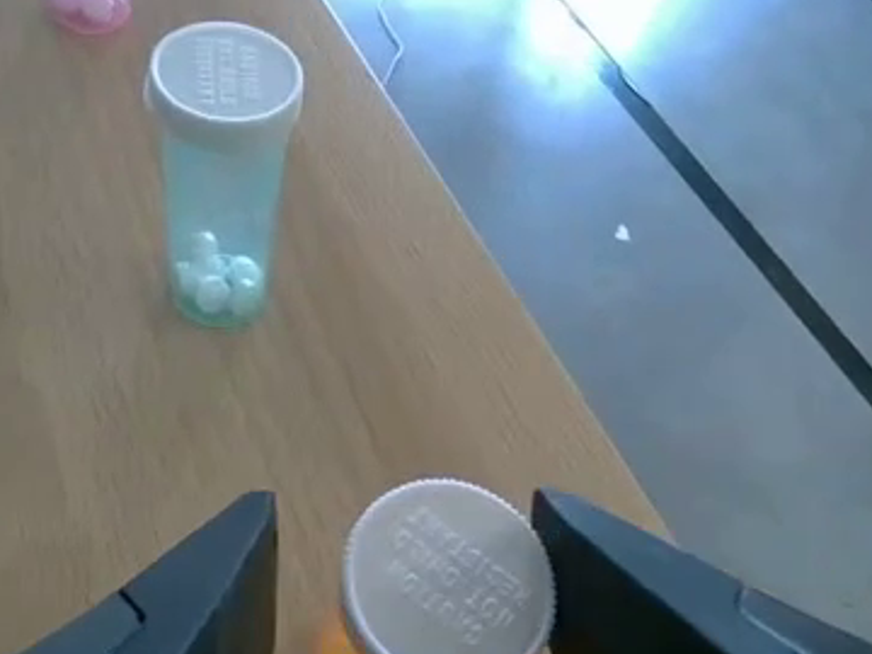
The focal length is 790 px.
Moving the pale green bottle near (219, 173) over to the orange medicine bottle near (437, 604) requires a horizontal shift in the frame to the right.
best vertical move in the frame to get closer to the pale green bottle near (219, 173): up
depth from camera, the pale green bottle near (219, 173) vs the orange medicine bottle near (437, 604): farther
